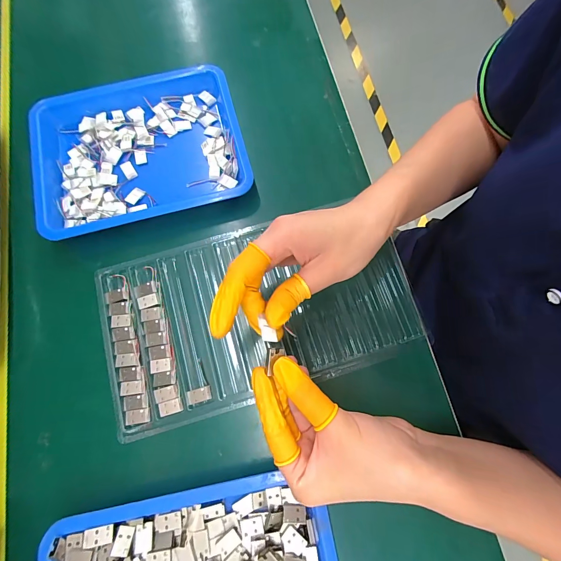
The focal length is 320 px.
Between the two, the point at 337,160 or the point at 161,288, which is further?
the point at 337,160

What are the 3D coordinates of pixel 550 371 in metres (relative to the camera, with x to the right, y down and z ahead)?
(0.178, 0.060, 0.208)

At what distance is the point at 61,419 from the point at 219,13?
49.0 cm

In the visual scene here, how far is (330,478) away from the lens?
0.193 metres

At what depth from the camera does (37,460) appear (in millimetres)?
267

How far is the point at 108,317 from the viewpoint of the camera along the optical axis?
303 millimetres

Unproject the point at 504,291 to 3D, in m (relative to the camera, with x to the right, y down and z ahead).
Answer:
(0.165, 0.008, 0.233)

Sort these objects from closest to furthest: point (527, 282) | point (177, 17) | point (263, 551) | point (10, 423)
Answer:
point (527, 282), point (263, 551), point (10, 423), point (177, 17)

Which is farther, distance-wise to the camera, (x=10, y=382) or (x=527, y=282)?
(x=10, y=382)

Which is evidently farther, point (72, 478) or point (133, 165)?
point (133, 165)

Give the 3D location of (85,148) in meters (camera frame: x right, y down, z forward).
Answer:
(-0.216, -0.147, 0.350)

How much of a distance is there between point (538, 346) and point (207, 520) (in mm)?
278

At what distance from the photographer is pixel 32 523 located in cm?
24.8

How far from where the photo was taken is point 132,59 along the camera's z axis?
692mm

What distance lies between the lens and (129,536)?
0.238 metres

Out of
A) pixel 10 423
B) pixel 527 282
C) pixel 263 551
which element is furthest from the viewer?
pixel 10 423

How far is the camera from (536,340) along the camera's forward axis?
0.698 feet

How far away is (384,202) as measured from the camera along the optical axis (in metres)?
0.227

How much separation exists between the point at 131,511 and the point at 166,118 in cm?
38.3

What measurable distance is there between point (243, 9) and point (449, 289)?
0.425 metres

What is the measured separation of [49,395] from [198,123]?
0.317 m

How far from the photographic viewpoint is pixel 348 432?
0.193 m

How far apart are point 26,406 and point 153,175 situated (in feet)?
0.827
